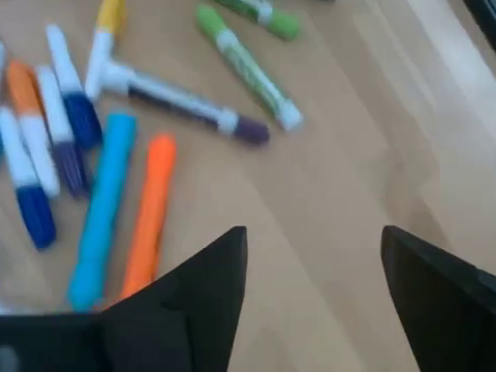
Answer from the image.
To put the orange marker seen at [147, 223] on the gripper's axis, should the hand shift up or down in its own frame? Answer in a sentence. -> It's down in the gripper's frame.
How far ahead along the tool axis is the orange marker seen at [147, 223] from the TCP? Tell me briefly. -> 95 millimeters ahead.
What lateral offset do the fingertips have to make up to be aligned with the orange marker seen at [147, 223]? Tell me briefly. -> Maybe 102 millimeters left.
